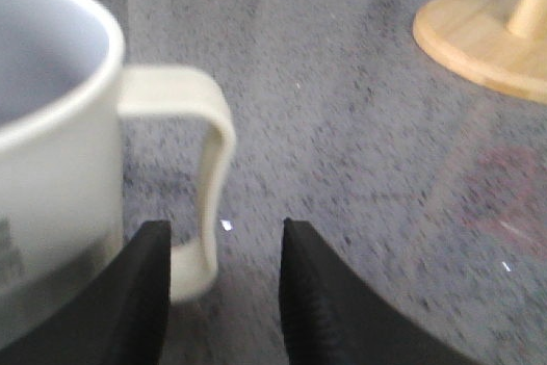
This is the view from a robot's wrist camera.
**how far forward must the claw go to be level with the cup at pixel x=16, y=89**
4.0 centimetres.

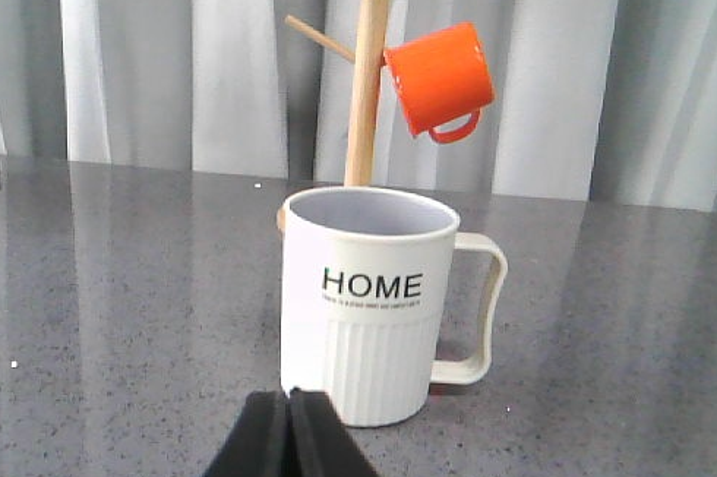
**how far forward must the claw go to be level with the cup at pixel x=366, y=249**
19.2 centimetres.

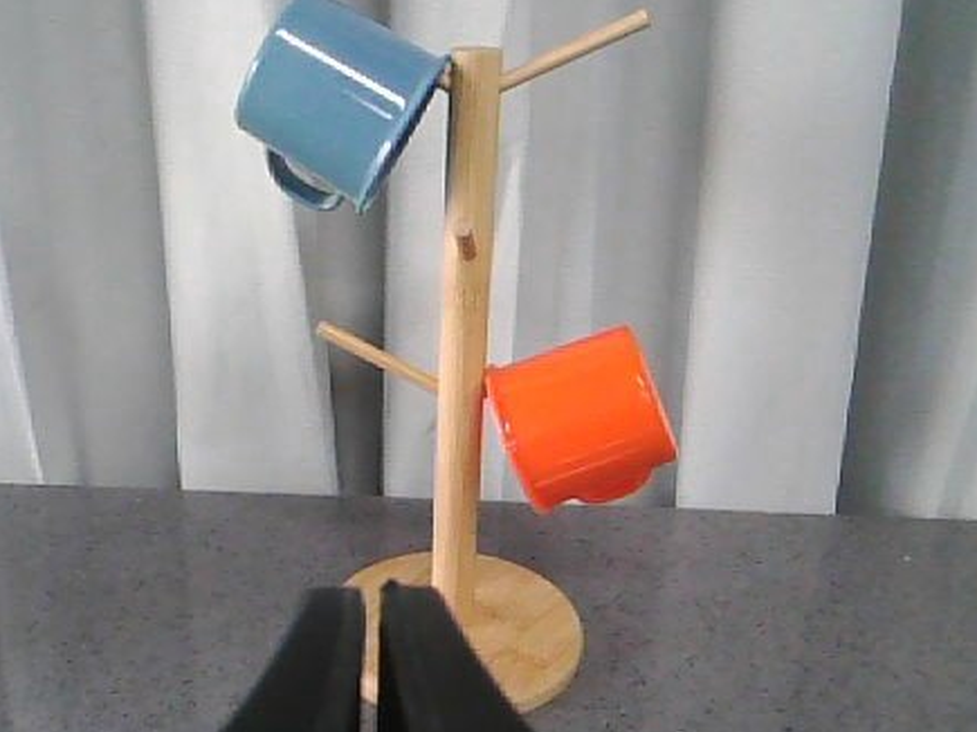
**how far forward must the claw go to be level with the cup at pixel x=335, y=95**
35.8 centimetres.

